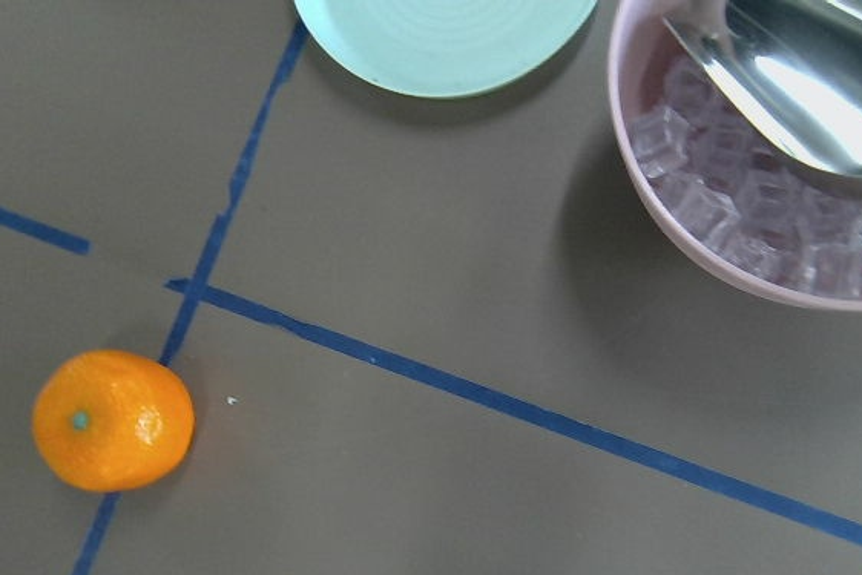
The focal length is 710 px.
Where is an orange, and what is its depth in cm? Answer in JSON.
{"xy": [114, 413], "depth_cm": 35.9}
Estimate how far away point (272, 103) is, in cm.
41.8
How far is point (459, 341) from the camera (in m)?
0.391
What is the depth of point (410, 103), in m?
0.409
